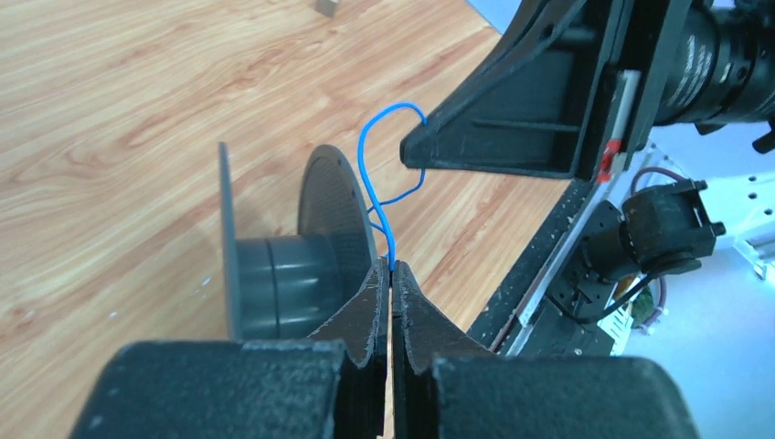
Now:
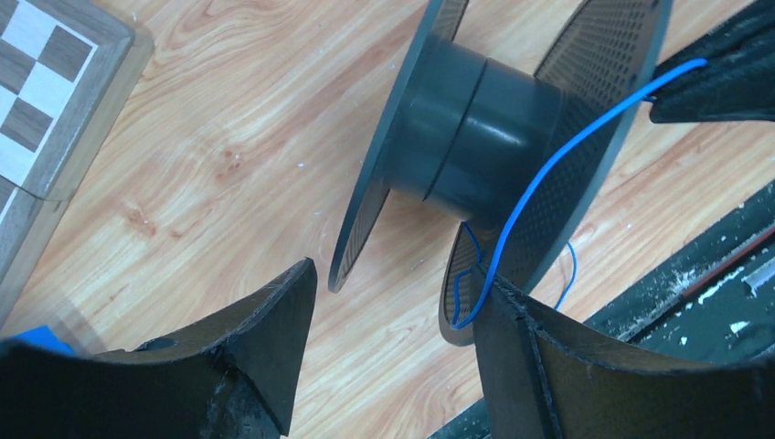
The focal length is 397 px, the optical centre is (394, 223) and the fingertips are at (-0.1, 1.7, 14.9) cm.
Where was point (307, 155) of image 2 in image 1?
[122, 304]
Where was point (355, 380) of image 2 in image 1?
out of view
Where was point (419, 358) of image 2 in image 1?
out of view
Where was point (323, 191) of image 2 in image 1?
[139, 337]
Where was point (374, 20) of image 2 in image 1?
[195, 189]
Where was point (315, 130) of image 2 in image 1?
[133, 279]
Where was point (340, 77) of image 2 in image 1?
[162, 232]
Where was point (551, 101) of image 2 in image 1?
[321, 243]
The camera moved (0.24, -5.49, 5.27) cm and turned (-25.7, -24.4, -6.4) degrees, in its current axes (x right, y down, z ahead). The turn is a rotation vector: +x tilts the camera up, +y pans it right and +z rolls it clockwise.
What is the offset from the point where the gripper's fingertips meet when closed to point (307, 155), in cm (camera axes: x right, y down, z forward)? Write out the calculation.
Same point in image 1: (122, 304)
Lens distortion: small
Without the rotation = (122, 304) rotated by (25.7, 24.4, 6.4) degrees = (325, 104)
Disparity in y = 104 − 155 = -51 px
Pixels from centre = 104 − 223 = -119 px
Depth = (focal length × move down − pixels from centre × move ahead) / disparity = (397 × (-5.49) − (-119) × 5.27) / (-51) = (-2179.53 − (-627.13)) / (-51) = -1552.4 / (-51) = 30.4 cm
Right of the camera = (x − centre x) × depth / focal length = (307 − 394) × 30.4 / 397 = -6.7 cm
Down from the camera = (y − centre y) × depth / focal length = (155 − 223) × 30.4 / 397 = -5.2 cm
From the fingertips = (right, down, depth) − fingertips = (-6.7, -5.2, 30.4) − (-0.1, 1.7, 14.9) = (-6.6, -6.9, 15.5) cm
Between the fingers? no
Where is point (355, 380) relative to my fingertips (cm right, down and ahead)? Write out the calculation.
Same point in image 1: out of view, so can't triangulate
Depth by eye ≈ 32.0 cm
Right of the camera = (x − centre x) × depth / focal length = (355 − 394) × 32.0 / 397 = -3.1 cm
Down from the camera = (y − centre y) × depth / focal length = (380 − 223) × 32.0 / 397 = 12.7 cm
From the fingertips = (right, down, depth) − fingertips = (-3.1, 12.7, 32.0) − (-0.1, 1.7, 14.9) = (-3.0, 11.0, 17.1) cm
Between the fingers? no
